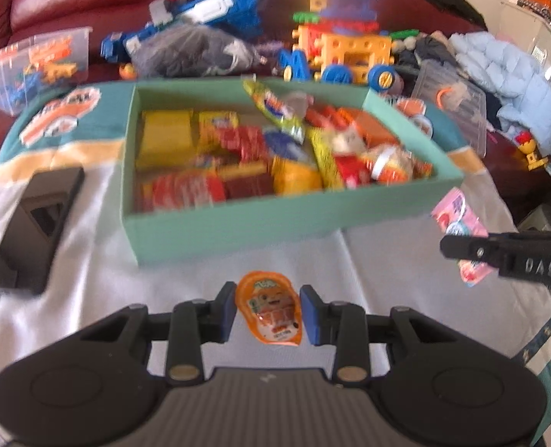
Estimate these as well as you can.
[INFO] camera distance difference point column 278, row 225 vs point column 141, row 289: 3.5 centimeters
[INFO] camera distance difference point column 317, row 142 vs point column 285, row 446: 30.3 centimeters
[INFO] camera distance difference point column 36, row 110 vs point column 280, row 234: 8.6 centimeters
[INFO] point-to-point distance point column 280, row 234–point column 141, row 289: 12.7 centimeters
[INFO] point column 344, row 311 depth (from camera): 9.5 centimeters
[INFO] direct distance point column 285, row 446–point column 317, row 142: 33.7 centimeters
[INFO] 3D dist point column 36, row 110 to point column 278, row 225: 47.2 centimeters
